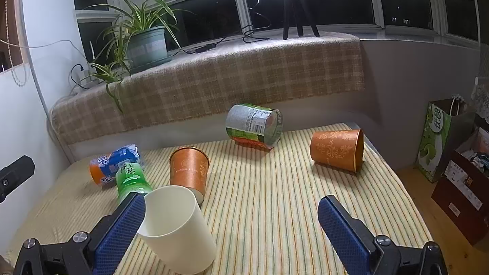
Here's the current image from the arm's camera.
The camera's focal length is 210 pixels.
**Question:** If I put my fingers on the left side of the white cup located at column 164, row 205, from the camera's view, are they between the white cup located at column 164, row 205 and the brown paper cup located at column 340, row 149?
**Answer:** no

**Question:** With the camera turned upside down around its lens axis, which side of the white cup located at column 164, row 205 would the brown paper cup located at column 340, row 149 be on, right or left?
**Answer:** left

